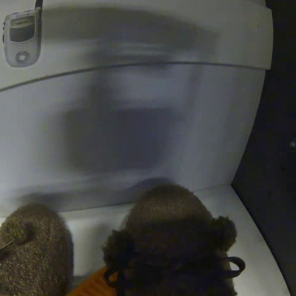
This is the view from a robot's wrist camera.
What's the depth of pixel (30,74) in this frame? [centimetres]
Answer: about 10.0 centimetres
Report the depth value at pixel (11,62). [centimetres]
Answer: about 9.1 centimetres
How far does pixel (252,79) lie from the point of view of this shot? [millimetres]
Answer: about 132 millimetres
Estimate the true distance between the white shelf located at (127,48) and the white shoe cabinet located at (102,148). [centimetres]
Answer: about 8.3 centimetres
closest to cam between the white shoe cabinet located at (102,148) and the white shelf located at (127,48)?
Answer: the white shelf
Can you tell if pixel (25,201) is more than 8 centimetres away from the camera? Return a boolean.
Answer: true
